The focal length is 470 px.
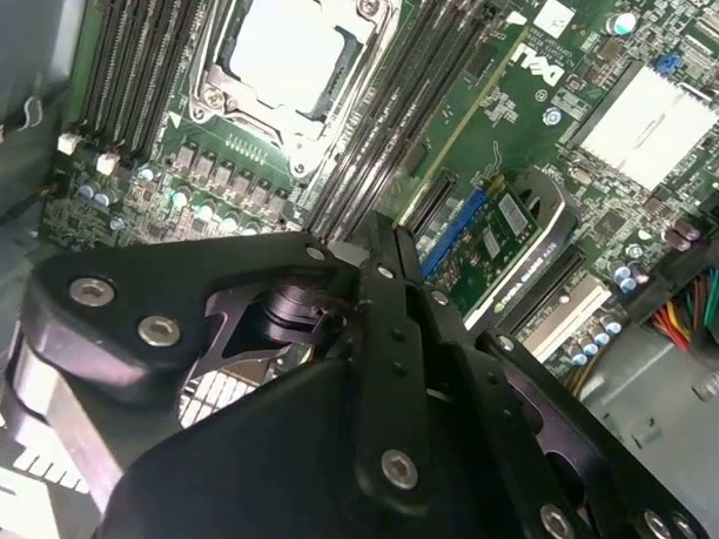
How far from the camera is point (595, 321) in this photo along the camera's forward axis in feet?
0.888

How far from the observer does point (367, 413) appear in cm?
7.2

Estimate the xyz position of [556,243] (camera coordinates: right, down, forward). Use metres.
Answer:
(0.074, -0.010, 0.175)

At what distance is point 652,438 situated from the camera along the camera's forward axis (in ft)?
0.751

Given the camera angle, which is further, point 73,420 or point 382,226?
point 382,226

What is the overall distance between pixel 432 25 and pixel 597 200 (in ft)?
0.391

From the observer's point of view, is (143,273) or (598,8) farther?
(598,8)

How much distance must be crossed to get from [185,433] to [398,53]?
0.191 meters

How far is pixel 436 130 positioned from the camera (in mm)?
223

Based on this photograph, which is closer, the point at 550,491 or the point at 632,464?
the point at 550,491

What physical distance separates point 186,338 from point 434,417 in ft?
0.161

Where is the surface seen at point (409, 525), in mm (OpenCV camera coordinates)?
(7, 34, 62)

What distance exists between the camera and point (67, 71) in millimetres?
221

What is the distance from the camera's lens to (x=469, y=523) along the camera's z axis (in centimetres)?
6.9

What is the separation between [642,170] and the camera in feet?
0.710

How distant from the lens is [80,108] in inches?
8.93

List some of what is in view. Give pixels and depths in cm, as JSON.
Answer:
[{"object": "processor socket", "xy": [286, 56], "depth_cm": 20.6}]

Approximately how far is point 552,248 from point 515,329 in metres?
0.106
